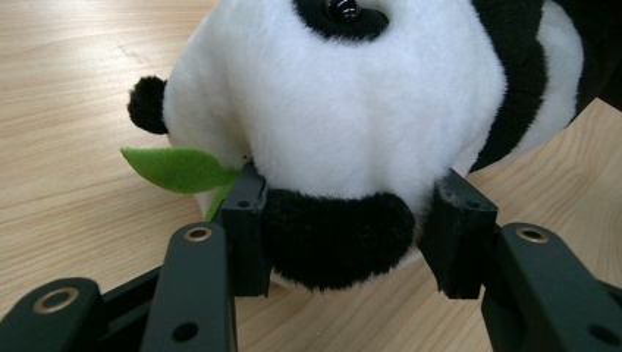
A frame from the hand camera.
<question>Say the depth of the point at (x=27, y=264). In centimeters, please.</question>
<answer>12.6 centimeters.</answer>
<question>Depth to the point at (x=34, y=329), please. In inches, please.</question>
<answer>1.9 inches.</answer>
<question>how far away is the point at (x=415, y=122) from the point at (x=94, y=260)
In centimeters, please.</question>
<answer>13.8 centimeters.</answer>
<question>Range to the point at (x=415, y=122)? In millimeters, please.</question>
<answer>74 millimeters.</answer>
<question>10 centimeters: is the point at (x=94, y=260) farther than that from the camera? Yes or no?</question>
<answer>Yes.</answer>
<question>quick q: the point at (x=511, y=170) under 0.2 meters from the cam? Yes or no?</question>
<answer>No.</answer>
